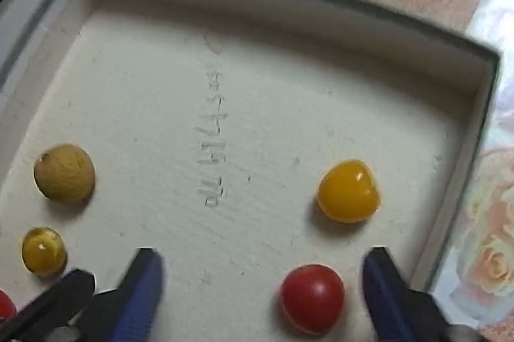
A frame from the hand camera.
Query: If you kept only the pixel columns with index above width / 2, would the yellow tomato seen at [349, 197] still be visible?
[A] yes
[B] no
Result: A
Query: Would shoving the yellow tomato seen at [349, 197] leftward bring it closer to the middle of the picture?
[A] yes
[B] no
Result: A
